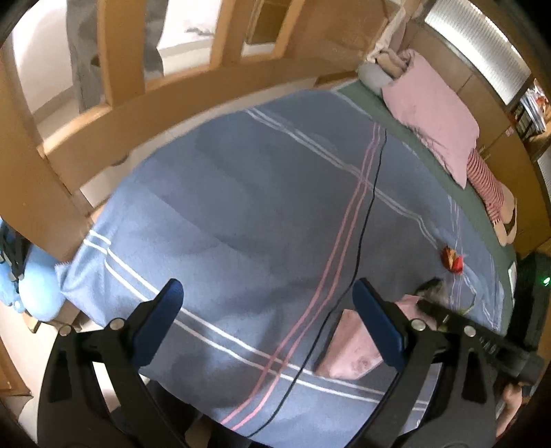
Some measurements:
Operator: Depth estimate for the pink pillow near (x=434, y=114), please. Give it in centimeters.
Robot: Estimated at 51.0cm.
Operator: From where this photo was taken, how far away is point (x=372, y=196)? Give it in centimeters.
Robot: Its depth is about 32.0cm.
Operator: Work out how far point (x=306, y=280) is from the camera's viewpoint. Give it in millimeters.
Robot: The camera is 220mm from point (x=306, y=280).
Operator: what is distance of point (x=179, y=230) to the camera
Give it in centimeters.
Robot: 20.4cm.
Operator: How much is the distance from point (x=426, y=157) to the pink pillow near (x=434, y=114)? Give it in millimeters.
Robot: Roughly 204mm.
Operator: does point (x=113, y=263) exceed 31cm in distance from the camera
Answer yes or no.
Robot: no
